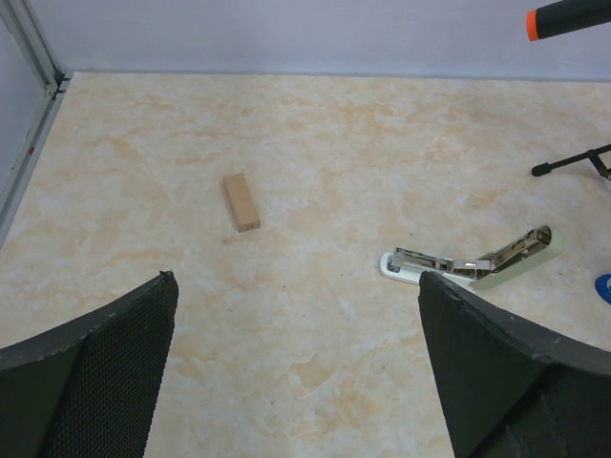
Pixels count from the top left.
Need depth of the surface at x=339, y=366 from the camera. 392 millimetres.
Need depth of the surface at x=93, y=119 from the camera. 560 millimetres.
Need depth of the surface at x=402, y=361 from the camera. 399 millimetres.
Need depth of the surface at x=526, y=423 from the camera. 81 millimetres.
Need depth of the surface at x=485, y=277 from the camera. 411 millimetres.
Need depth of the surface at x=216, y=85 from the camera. 622 millimetres.
